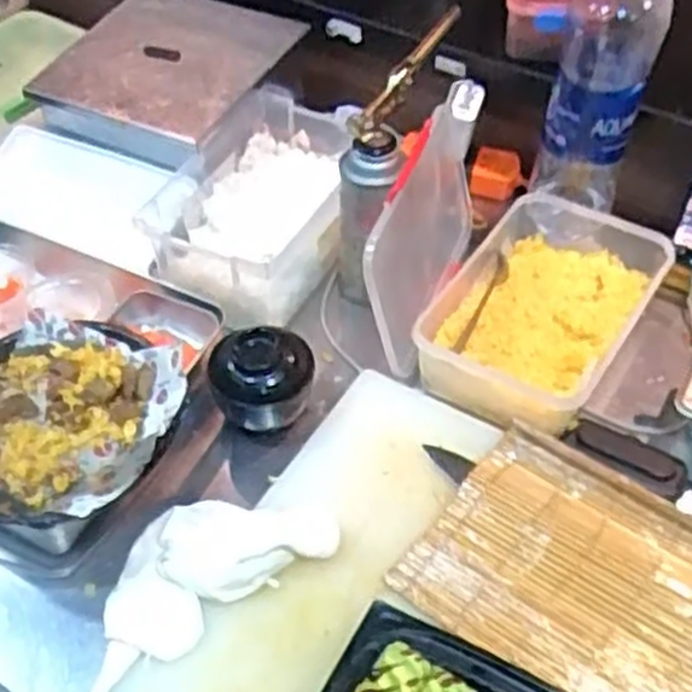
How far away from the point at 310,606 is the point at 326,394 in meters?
0.23

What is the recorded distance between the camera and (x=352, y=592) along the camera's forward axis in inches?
27.88

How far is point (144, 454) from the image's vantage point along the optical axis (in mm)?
707

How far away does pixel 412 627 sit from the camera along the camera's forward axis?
0.66 metres

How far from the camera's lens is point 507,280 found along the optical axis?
901mm

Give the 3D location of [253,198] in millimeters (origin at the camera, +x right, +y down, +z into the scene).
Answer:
(-104, -160, 987)

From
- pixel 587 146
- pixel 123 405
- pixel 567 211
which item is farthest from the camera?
pixel 567 211

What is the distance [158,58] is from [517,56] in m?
0.39

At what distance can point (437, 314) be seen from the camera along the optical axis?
2.839 feet

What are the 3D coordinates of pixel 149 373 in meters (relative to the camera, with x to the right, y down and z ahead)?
(-0.173, 0.025, 0.774)

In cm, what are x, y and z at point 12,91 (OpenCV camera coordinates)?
(-38.2, -29.1, 101.0)

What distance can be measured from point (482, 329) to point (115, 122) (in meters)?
0.45

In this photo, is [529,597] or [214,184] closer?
[529,597]

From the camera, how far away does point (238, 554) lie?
70.0cm

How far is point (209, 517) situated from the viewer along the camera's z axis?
28.68 inches

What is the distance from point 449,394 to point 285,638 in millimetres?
266

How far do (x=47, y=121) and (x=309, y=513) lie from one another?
55.9cm

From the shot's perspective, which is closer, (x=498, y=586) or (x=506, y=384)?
(x=498, y=586)

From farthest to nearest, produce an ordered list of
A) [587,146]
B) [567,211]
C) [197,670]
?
[567,211], [587,146], [197,670]

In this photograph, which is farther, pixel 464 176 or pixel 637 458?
pixel 464 176

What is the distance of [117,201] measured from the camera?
1.03 metres

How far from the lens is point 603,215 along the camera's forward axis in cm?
94.7

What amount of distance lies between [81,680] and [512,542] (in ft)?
1.17
